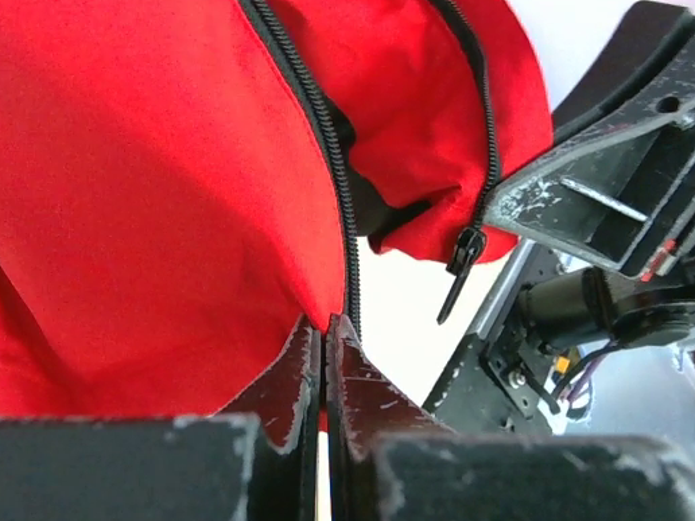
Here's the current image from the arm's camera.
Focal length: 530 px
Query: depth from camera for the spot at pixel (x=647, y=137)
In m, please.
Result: 0.207
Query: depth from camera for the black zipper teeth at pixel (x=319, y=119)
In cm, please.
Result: 13.7
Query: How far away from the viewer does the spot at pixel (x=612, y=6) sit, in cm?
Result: 59.4
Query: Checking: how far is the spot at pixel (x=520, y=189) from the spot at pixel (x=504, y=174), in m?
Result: 0.007
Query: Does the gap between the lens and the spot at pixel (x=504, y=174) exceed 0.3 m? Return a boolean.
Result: False
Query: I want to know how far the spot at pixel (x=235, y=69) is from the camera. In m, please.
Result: 0.126
